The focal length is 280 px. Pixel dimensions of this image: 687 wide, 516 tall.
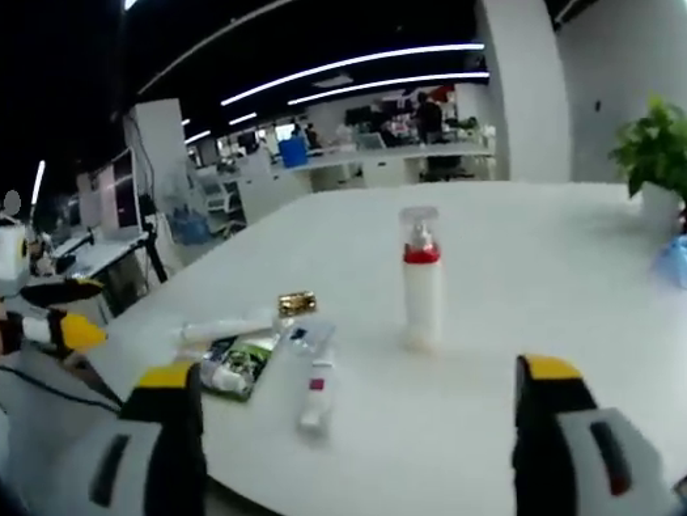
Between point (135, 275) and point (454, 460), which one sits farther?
point (135, 275)

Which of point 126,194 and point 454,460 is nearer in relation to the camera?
point 454,460

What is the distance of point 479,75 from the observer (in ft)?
13.645

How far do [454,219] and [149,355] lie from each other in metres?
0.760

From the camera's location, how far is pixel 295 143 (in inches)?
115.45

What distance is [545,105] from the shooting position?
1.763 meters

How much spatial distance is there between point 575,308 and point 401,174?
2270 mm

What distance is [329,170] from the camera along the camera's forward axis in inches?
141.13

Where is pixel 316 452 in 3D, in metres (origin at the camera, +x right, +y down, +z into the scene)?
(-0.028, 0.185, 0.211)

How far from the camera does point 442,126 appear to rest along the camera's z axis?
364.4 cm

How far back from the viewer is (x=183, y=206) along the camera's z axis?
3652 mm

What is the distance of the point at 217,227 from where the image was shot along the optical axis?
3514 mm

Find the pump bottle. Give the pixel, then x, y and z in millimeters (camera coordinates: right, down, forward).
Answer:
(422, 276), at (79, 20, 267)

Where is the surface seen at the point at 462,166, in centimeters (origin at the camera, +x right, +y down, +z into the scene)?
(152.9, -116.2, 314.7)

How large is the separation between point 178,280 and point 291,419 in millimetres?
552

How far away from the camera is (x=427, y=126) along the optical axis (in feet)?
12.111

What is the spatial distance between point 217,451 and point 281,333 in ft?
0.672

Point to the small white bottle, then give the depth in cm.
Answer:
(317, 381), 26.1 cm
